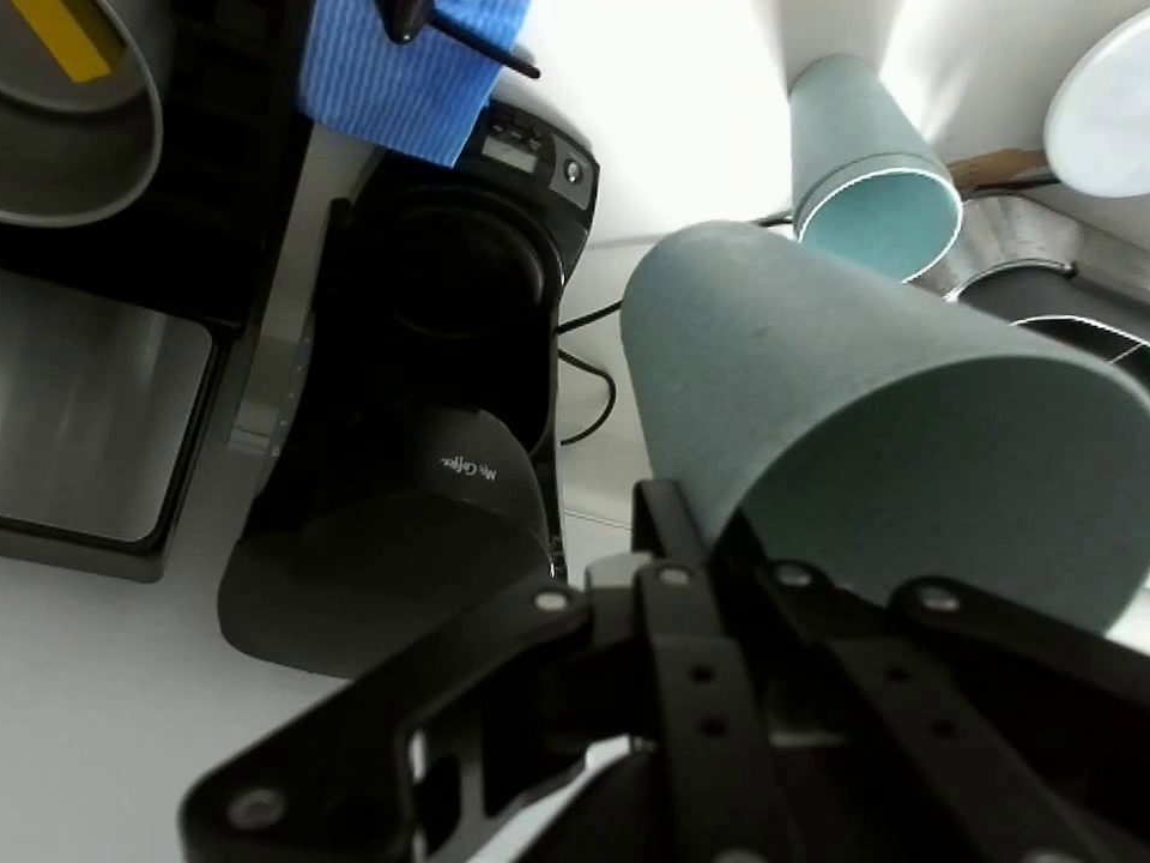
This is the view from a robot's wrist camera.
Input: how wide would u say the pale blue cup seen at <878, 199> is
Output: Maybe 82 mm.
